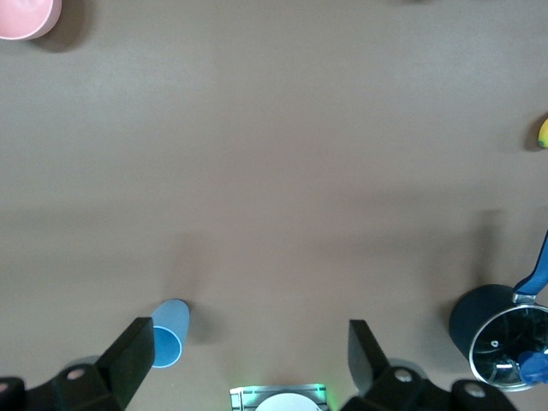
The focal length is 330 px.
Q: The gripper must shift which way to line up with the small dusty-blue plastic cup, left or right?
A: Left
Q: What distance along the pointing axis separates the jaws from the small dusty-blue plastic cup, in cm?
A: 38.1 cm
